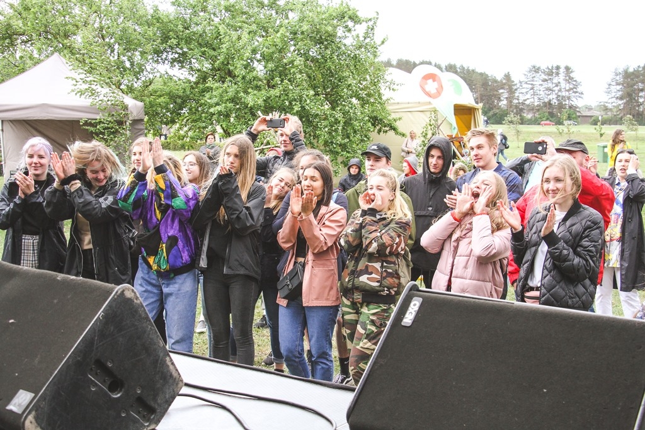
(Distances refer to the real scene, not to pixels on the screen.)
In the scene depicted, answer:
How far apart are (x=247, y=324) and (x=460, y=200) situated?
1472 mm

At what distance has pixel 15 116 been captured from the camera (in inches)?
424

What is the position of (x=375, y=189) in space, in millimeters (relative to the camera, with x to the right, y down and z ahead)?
(312, -151, 3443)

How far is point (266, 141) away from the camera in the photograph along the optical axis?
377 inches

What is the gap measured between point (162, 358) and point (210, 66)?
10871 millimetres

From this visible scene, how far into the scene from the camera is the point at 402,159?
14359 millimetres

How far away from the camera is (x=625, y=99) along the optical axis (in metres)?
25.9

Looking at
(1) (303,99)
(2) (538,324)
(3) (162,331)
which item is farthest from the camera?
(1) (303,99)

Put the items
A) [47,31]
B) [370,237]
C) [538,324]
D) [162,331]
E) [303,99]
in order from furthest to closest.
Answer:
1. [47,31]
2. [303,99]
3. [162,331]
4. [370,237]
5. [538,324]

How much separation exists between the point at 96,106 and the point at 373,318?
892cm

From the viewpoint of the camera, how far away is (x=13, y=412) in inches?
67.7

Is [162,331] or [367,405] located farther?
[162,331]

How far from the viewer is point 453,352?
1.66 m

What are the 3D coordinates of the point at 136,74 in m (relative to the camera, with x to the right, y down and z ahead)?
(-3.98, -3.01, 12.57)

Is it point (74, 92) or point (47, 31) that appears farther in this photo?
point (47, 31)

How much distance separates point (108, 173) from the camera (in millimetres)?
3898

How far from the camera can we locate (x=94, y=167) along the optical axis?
3.85 metres

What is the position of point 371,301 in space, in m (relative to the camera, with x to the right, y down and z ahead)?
(0.27, 0.48, 3.30)

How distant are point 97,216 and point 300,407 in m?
2.04

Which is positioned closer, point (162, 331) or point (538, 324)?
point (538, 324)

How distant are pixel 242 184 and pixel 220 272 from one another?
1.84 ft

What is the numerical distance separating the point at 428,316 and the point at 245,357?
2.05 metres

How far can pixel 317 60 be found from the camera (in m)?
11.1
